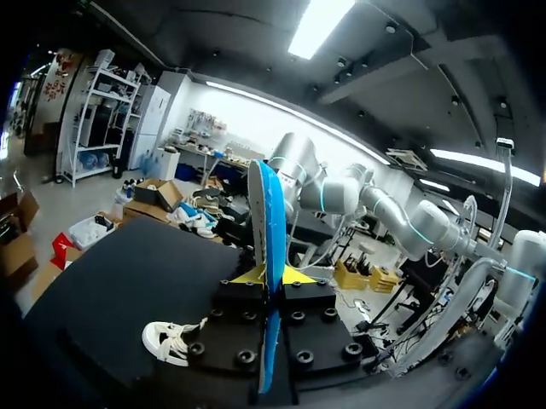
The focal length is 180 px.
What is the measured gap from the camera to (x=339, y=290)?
6.403 feet

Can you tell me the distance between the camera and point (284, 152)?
16.17 inches

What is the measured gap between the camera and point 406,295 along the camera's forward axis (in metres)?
2.13

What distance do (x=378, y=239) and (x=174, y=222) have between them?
5.86 meters

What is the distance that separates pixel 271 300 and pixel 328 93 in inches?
171.53

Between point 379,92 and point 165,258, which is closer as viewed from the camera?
point 165,258

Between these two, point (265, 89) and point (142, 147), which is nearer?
point (142, 147)

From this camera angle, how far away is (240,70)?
3.68 metres

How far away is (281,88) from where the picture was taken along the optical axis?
397.3 centimetres

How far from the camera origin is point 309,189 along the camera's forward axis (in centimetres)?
43.4

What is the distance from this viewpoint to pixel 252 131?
4543 mm

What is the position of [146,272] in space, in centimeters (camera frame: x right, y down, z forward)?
(-38.7, 21.9, 41.0)

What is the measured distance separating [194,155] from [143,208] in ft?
11.57

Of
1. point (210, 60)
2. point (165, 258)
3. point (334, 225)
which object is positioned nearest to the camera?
point (165, 258)

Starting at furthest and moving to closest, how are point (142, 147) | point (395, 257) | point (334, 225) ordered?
point (395, 257) > point (142, 147) > point (334, 225)

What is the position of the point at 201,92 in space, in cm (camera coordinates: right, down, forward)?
(-203.7, -300.6, 409.3)

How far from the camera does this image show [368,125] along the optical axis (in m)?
4.45

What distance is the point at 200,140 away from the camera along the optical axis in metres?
4.46

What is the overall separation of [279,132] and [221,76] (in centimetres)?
221.5

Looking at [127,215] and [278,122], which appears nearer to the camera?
[127,215]

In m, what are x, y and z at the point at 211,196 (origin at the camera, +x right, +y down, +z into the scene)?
(-0.509, -0.028, 1.383)

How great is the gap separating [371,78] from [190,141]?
441.5 cm

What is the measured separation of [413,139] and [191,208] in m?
5.51
